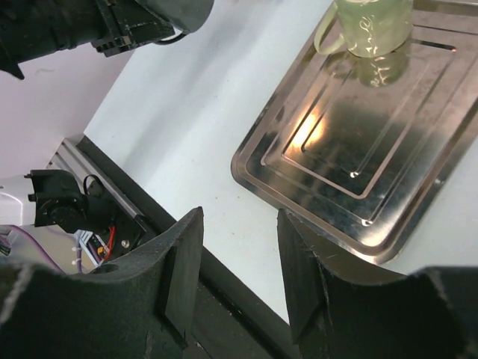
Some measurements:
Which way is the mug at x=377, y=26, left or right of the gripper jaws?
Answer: Easy: right.
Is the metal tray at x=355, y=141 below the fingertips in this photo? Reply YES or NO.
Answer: NO.
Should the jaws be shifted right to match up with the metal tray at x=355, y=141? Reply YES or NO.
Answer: YES
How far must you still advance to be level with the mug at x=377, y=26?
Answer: About 28.3 cm, forward only.
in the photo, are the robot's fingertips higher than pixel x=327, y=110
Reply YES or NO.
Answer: NO.
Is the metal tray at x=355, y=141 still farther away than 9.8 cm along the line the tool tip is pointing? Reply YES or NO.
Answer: YES
